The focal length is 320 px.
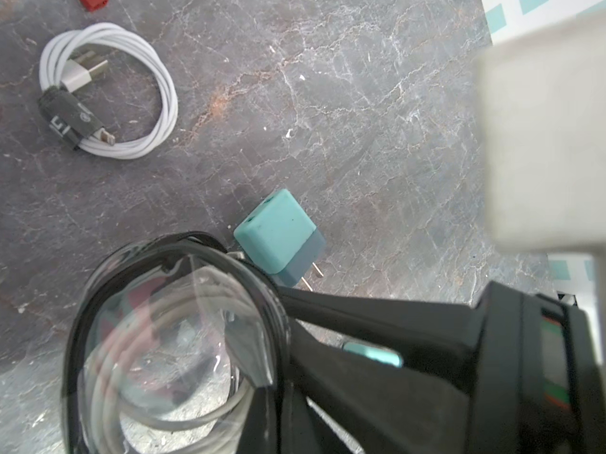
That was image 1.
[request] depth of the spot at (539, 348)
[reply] 10 cm
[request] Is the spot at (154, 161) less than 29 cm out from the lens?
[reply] yes
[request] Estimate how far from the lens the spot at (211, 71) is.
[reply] 21 cm
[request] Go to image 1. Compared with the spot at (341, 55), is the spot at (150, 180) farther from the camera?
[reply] no
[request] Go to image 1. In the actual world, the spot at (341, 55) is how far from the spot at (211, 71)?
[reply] 13 cm
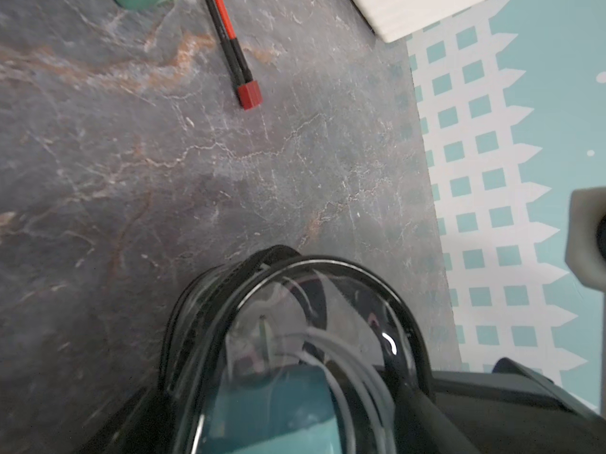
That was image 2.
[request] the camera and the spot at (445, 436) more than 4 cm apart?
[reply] yes
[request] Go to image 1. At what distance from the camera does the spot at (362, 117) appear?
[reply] 29 cm
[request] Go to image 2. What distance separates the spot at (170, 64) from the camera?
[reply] 12 cm
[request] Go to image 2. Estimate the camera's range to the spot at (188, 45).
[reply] 13 cm
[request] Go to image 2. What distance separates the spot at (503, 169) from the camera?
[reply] 56 cm
